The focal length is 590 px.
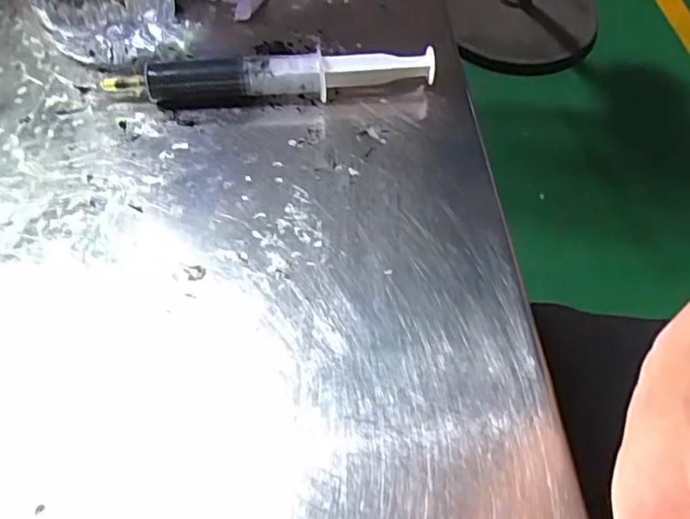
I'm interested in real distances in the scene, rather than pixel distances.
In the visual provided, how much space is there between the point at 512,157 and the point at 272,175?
120.3cm

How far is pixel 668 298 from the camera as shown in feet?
3.674

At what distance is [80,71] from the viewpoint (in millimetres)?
271

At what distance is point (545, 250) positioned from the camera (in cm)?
122.0

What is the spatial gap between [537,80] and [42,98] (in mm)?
1335

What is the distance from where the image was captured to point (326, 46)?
28.6cm

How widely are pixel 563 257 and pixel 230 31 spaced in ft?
3.460

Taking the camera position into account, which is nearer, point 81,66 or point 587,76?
point 81,66

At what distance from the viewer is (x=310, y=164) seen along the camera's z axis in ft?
0.816

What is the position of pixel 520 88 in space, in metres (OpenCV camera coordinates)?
(0.414, -0.404, 1.385)

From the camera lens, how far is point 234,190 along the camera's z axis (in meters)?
0.239

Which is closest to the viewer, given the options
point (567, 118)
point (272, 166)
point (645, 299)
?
point (272, 166)

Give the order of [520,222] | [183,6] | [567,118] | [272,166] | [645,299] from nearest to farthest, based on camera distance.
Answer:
[272,166], [183,6], [645,299], [520,222], [567,118]

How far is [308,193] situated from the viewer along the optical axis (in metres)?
0.241

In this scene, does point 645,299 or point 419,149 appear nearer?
point 419,149

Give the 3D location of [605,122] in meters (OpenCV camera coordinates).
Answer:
(0.624, -0.328, 1.407)

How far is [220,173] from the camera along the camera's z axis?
0.244 meters

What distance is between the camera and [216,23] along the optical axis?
29.4 centimetres

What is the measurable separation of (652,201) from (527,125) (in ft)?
1.046

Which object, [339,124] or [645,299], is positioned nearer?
[339,124]

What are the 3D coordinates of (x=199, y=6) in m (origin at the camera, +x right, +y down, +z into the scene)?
(-0.073, -0.127, 0.295)

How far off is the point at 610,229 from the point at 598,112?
36.2 cm

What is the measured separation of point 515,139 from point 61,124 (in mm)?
1235
